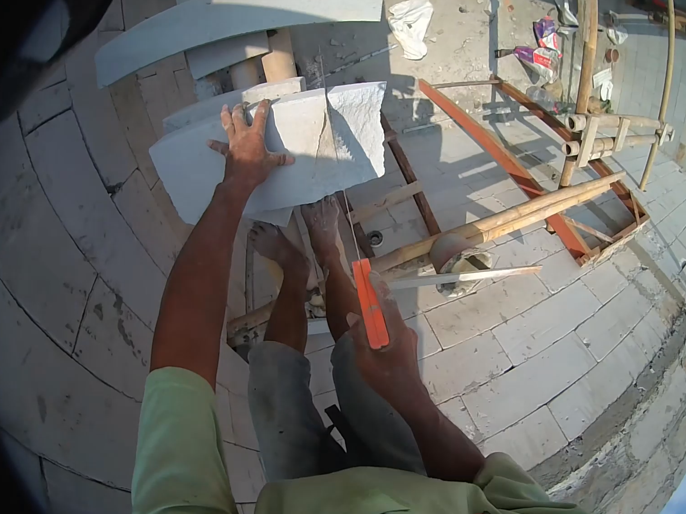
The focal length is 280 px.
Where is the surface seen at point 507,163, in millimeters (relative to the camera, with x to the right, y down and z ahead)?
(983, -588, 1409)

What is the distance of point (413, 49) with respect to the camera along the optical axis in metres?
1.86

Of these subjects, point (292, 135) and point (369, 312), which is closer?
point (369, 312)

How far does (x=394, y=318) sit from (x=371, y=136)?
1.159 feet

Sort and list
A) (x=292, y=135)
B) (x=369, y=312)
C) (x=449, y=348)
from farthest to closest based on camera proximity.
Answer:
(x=449, y=348)
(x=292, y=135)
(x=369, y=312)

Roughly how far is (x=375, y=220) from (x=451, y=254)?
2.328 feet

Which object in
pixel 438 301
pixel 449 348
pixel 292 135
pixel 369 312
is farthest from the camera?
pixel 438 301

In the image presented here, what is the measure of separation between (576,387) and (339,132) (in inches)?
46.65

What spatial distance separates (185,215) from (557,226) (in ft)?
5.43

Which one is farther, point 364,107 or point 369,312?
point 364,107

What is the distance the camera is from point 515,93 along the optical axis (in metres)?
1.91

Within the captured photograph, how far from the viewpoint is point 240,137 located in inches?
14.66

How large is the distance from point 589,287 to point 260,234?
4.826 ft

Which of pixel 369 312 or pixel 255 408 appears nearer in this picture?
pixel 369 312

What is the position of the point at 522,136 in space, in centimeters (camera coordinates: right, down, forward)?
(178.7, -127.8, 221.9)

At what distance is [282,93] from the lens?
0.44m

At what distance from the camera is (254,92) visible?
43.2 centimetres

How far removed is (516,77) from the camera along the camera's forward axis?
89.27 inches

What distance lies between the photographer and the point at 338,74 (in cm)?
203.2

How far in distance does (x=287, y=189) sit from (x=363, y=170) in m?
0.15

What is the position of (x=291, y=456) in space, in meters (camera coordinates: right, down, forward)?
(-0.102, 0.336, 0.380)

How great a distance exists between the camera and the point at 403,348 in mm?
282

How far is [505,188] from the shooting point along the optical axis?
165.1 cm
